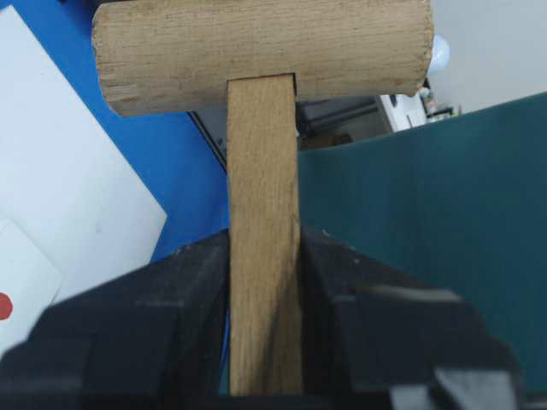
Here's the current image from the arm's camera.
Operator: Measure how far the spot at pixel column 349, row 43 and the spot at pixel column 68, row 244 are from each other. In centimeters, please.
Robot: approx. 31.2 cm
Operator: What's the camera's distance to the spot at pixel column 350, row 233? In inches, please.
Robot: approx. 23.1 in
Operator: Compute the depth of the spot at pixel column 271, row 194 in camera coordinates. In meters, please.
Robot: approx. 0.142 m
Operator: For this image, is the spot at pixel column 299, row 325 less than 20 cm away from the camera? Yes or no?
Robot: yes
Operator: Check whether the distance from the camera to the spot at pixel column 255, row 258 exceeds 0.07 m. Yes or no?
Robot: yes
